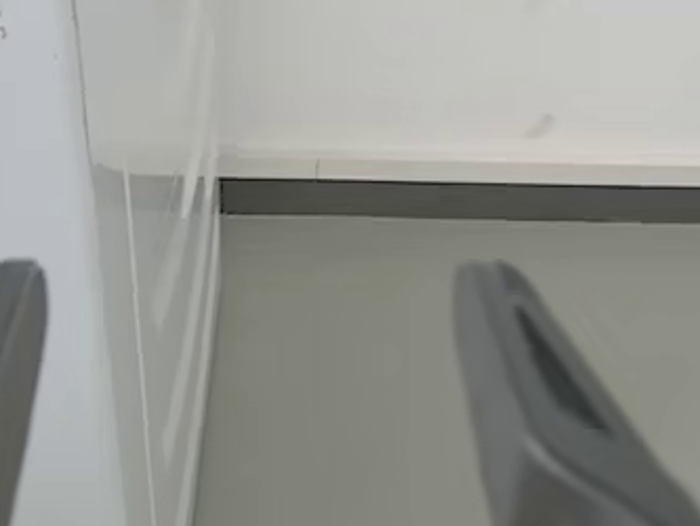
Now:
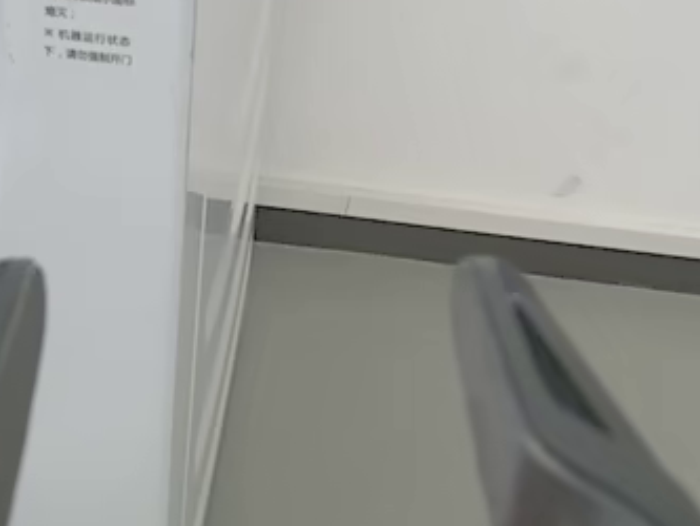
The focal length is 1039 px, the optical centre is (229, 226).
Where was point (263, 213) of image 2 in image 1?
[227, 185]
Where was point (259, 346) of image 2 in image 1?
[238, 324]
